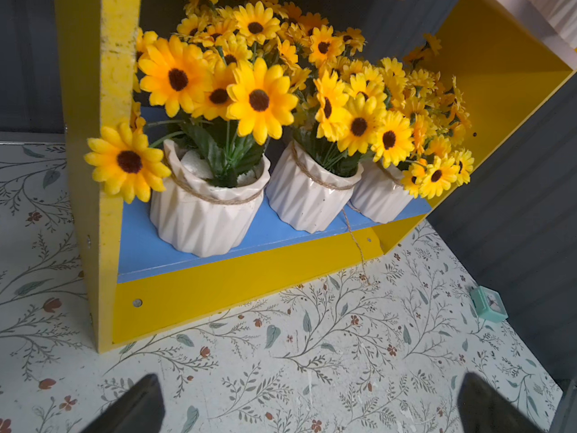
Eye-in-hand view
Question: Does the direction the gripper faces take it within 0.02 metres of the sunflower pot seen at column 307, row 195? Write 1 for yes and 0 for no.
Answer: 0

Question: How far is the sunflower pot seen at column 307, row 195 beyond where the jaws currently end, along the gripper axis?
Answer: 229 millimetres

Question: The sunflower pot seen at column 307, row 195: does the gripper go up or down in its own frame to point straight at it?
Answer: down

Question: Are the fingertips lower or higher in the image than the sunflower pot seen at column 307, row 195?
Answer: lower

